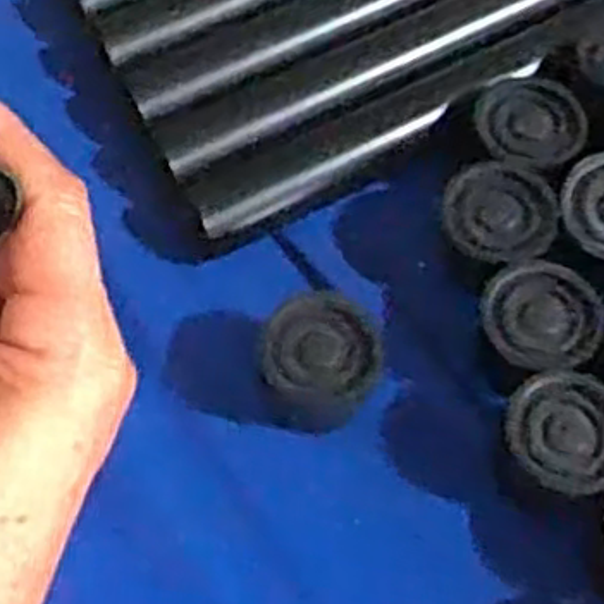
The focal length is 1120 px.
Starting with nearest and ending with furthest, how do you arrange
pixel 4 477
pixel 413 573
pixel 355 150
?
pixel 4 477 < pixel 413 573 < pixel 355 150

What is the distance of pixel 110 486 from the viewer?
0.35 metres

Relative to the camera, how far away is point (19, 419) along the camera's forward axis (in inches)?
10.30

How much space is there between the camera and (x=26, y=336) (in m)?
0.27

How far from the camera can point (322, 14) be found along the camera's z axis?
0.40 metres

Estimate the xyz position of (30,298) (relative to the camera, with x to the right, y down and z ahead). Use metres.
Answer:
(-0.067, -0.001, 0.271)

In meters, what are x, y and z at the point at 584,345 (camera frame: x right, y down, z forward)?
(0.082, 0.012, 0.327)

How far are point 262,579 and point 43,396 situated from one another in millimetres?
110

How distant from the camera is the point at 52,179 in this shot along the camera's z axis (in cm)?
28.0

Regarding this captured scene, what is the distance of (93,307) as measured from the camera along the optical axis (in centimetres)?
27.5

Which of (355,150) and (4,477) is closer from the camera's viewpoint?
(4,477)

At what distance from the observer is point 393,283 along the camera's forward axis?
36.8cm

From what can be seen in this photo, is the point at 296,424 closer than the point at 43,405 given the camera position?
No

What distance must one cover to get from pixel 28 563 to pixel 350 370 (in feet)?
0.34

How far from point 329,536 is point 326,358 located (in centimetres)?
5.5

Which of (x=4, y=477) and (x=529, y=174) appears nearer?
(x=4, y=477)

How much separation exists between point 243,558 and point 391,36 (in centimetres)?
18.5

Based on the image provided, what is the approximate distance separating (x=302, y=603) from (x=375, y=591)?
23mm

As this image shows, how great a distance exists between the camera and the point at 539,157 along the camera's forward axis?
0.35m

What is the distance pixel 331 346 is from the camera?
0.33 metres

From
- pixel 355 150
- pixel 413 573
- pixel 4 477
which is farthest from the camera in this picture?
pixel 355 150

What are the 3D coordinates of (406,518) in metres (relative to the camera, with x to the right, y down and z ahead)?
(0.031, 0.064, 0.333)
